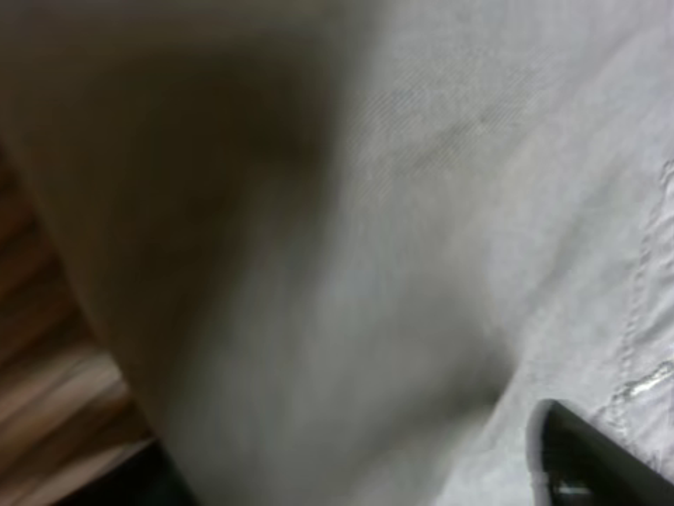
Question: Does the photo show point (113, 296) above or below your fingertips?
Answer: Above.

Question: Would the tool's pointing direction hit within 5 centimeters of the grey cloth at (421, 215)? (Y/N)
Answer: Y.

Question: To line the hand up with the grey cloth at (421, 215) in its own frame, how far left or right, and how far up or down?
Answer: 0.3 inches to the right and 1.3 inches up.

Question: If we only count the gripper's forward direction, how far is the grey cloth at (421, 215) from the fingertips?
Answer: 1.3 inches.

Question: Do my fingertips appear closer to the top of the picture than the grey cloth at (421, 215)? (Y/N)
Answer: N.

